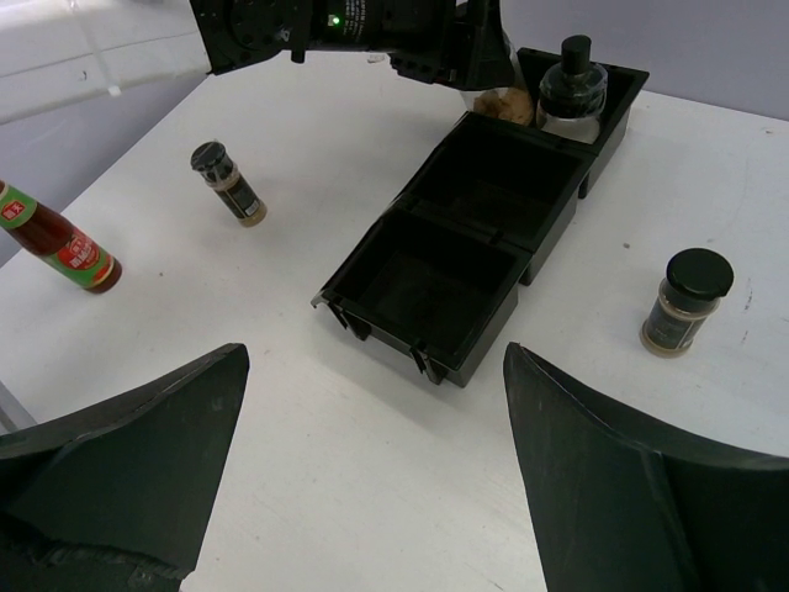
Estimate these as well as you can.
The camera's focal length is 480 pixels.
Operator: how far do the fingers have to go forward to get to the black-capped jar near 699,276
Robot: 0.143 meters
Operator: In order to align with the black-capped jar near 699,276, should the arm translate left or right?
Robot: right
